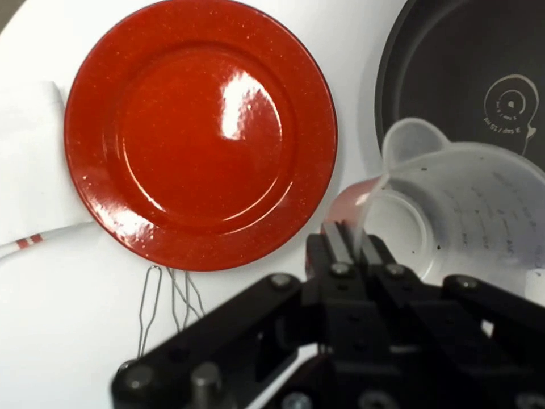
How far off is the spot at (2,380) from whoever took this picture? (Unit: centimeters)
44.9 cm
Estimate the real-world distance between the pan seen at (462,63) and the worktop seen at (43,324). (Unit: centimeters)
51.6 cm
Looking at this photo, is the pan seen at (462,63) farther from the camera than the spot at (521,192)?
Yep
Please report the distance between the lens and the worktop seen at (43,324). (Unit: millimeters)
443 mm
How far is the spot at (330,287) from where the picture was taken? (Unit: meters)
0.121 m
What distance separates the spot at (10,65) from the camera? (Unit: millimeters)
412 mm
